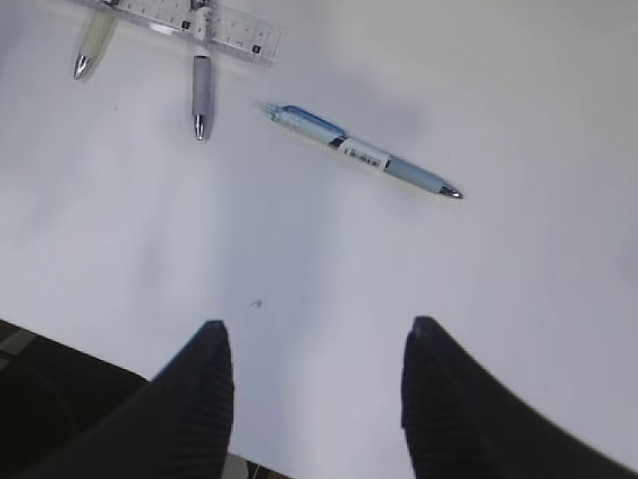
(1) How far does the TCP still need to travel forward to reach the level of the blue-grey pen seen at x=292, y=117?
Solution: 26.3 cm
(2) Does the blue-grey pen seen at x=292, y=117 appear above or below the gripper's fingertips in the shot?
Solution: above
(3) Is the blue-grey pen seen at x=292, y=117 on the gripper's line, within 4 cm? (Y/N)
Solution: Y
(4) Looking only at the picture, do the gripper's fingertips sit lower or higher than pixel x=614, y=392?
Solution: higher
